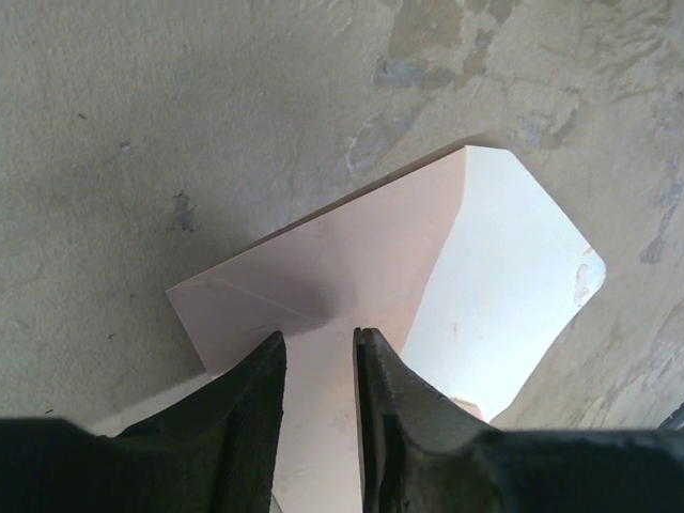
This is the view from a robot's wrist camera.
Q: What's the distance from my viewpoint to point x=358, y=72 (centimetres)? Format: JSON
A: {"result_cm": 13.6}
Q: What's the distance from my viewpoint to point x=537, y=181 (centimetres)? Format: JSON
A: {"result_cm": 20.1}
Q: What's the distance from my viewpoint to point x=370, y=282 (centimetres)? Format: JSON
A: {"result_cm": 16.7}
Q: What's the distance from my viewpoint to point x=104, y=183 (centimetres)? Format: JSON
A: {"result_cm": 11.0}
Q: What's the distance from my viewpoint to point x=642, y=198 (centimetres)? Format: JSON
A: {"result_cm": 26.1}
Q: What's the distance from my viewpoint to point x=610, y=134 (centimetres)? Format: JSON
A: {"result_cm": 21.9}
